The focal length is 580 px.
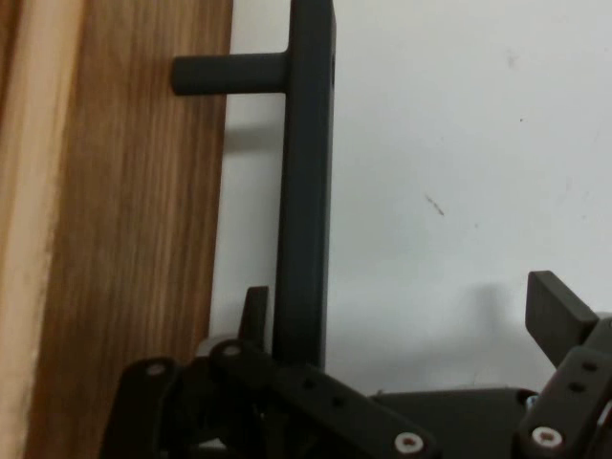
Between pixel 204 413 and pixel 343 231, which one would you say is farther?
pixel 343 231

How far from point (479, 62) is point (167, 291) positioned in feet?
0.507

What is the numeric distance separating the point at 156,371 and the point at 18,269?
41 mm

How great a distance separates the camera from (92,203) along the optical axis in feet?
0.503

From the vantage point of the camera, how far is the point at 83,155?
0.150 m

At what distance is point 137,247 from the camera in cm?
17.6

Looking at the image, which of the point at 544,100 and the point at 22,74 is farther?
the point at 544,100

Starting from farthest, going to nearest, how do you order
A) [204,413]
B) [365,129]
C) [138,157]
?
[365,129] → [138,157] → [204,413]

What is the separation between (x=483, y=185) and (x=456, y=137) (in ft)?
0.076

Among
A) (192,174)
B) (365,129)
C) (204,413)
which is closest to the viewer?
(204,413)

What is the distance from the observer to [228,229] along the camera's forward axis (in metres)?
0.244

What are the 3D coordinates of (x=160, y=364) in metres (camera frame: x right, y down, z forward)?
(-0.032, 0.030, 0.129)

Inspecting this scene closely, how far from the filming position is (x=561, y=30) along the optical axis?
0.773 feet

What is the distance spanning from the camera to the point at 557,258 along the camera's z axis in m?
0.214

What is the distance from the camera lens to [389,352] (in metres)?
0.219

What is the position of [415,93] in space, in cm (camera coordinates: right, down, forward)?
(4.5, -5.7, 24.2)

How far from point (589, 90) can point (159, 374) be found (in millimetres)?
194

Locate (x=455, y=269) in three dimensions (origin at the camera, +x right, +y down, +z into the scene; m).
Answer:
(0.057, 0.015, 0.221)

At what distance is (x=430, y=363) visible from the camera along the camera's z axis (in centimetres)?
21.5

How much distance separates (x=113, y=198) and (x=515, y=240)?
0.475 ft

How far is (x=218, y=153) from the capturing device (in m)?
0.246

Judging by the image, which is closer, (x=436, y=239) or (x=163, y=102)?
(x=163, y=102)

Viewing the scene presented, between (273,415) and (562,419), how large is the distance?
2.09 inches
